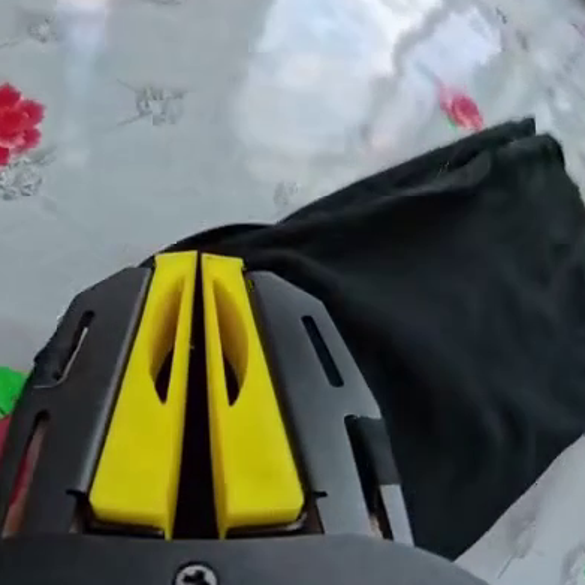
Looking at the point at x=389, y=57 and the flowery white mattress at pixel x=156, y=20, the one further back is the point at x=389, y=57.
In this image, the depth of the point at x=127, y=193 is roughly 0.23 metres.
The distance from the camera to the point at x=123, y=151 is 0.24 metres.
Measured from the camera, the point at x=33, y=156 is 0.21 metres away.
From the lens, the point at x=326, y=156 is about 0.31 metres away.
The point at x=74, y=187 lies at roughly 0.22 metres from the camera.
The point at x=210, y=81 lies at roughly 0.29 metres from the camera.
